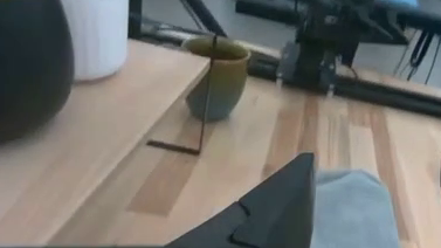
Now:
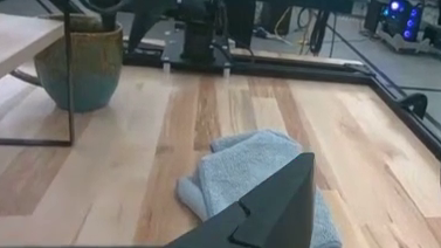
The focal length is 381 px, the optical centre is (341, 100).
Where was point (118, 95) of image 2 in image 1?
[238, 107]
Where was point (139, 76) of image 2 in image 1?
[255, 88]
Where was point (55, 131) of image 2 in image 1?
[189, 139]
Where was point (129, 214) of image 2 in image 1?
hidden
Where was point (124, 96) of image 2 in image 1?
[242, 109]
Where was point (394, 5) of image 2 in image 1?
out of view
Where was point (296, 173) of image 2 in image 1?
on the gripper
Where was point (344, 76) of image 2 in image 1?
out of view
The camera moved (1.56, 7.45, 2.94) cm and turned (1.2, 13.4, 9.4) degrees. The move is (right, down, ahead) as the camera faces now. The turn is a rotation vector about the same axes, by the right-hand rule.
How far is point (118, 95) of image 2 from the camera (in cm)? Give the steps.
In image 1: (238, 107)
Lens distortion: small
Corrected for the turn = (238, 107) rotated by (-1.2, -13.4, -9.4) degrees = (138, 142)
Disparity in y = 142 - 95 = 47 px
Pixels from centre = 142 - 100 = 42 px
Depth = (focal length * move down - pixels from centre * move ahead) / disparity = (381 * 7.45 - 42 * 2.94) / 47 = (2838.45 - 123.48) / 47 = 2714.97 / 47 = 57.8 cm
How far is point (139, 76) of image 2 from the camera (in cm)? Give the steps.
In image 1: (255, 88)
Lens distortion: small
Corrected for the turn = (255, 88) rotated by (-1.2, -13.4, -9.4) degrees = (154, 118)
Disparity in y = 118 - 76 = 42 px
Pixels from centre = 118 - 100 = 18 px
Depth = (focal length * move down - pixels from centre * move ahead) / disparity = (381 * 7.45 - 18 * 2.94) / 42 = (2838.45 - 52.92) / 42 = 2785.53 / 42 = 66.3 cm
